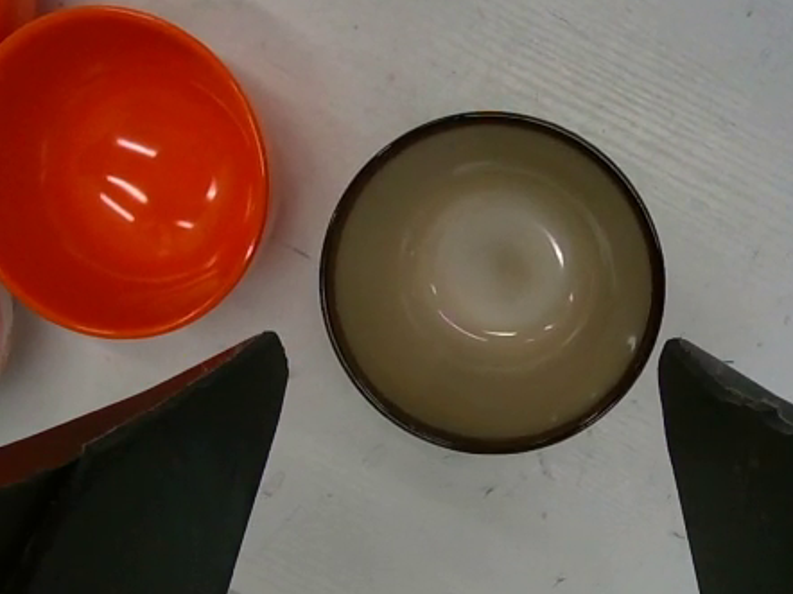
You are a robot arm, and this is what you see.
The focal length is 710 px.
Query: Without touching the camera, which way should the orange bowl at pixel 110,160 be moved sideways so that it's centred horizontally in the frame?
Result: Right
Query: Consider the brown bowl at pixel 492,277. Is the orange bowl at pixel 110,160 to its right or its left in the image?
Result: Left
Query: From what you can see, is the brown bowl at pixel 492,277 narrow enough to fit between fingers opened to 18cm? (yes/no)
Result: Yes
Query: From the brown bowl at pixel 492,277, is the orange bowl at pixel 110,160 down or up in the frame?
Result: Up
